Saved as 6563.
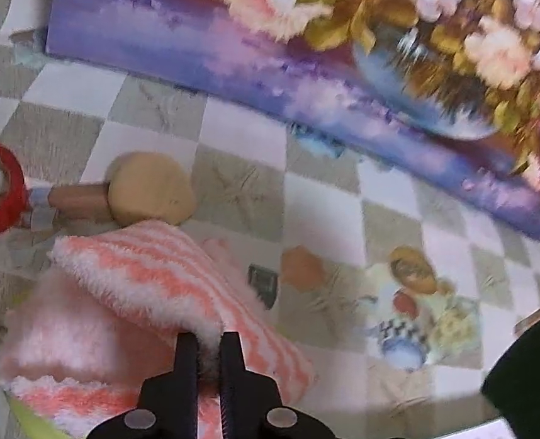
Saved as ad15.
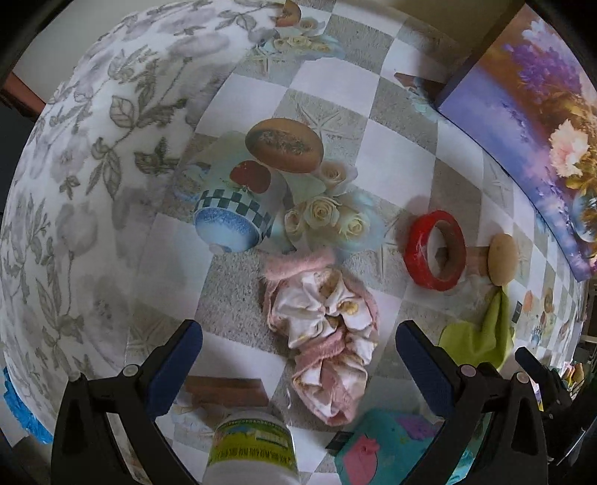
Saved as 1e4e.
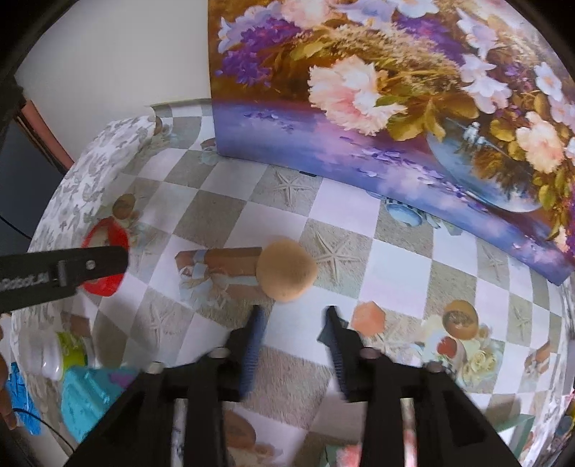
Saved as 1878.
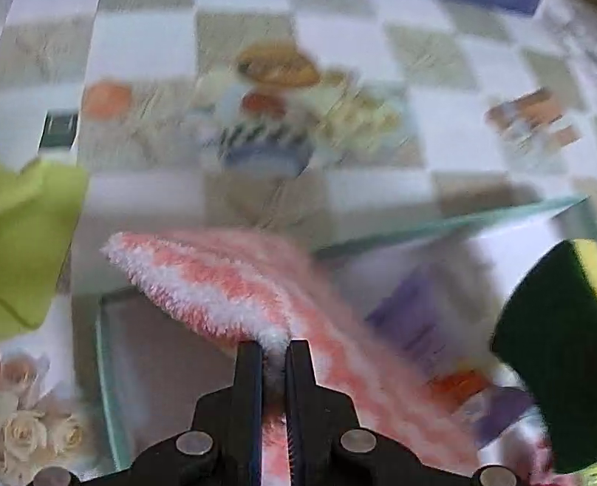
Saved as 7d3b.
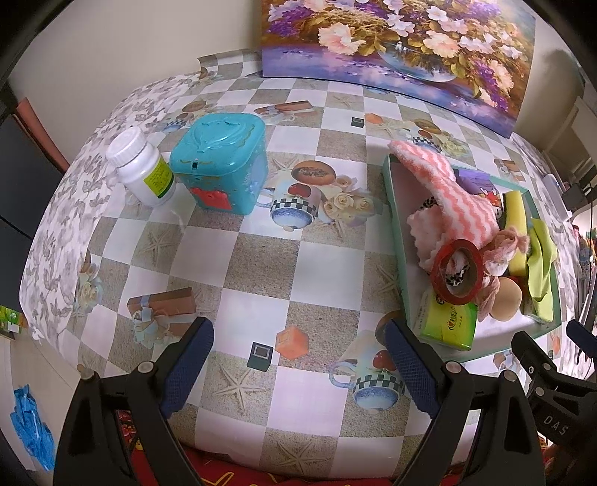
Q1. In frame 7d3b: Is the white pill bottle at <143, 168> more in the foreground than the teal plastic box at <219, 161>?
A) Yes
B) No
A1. B

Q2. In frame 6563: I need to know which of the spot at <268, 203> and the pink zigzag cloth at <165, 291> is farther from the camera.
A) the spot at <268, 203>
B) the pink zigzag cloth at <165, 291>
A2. A

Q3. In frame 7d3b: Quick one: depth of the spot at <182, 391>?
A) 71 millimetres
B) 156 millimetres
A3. A

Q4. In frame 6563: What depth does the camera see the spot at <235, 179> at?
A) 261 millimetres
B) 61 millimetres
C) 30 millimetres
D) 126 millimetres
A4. A

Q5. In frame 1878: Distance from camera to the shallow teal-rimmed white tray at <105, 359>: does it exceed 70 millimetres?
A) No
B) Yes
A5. B

